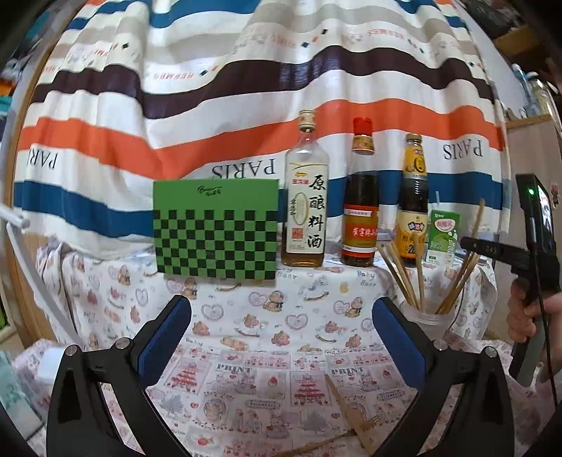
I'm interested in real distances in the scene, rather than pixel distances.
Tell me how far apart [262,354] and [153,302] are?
200 mm

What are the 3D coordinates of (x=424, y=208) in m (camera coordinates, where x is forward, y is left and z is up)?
(0.315, -0.254, 0.045)

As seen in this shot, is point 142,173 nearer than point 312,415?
No

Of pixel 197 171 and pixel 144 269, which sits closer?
pixel 144 269

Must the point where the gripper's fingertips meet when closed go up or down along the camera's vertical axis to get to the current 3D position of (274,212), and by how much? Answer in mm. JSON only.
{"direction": "up", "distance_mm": 62}

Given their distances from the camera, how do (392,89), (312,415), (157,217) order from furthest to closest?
1. (392,89)
2. (157,217)
3. (312,415)

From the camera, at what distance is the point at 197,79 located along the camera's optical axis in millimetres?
317

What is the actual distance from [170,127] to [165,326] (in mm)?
346

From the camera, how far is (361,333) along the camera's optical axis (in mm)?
331

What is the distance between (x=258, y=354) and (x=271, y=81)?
47.3 cm

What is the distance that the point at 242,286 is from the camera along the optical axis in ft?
0.996

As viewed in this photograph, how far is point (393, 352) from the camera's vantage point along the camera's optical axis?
0.077 meters

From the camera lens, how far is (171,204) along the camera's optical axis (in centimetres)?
25.7

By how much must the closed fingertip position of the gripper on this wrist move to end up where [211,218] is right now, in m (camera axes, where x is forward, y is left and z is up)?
(0.133, 0.086, 0.056)

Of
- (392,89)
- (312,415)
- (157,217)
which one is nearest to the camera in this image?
(312,415)

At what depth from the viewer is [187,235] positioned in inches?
10.48

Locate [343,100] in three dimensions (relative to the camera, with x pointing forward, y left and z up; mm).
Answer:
(319, -114, 240)

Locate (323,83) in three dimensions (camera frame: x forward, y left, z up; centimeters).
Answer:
(31.5, -8.0, 27.3)

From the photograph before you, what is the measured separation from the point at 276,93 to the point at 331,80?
0.104m

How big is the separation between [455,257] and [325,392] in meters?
0.390

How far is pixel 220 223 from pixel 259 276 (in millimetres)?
86

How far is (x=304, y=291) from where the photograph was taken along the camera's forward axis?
0.312 m

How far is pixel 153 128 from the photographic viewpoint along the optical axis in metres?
0.305

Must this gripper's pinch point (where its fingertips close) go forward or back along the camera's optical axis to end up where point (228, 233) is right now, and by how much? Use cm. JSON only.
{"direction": "forward", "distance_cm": 13.8}

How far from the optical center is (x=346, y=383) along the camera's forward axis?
0.807 feet

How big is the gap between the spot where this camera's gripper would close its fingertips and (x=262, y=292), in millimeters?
185

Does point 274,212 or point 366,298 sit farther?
point 366,298
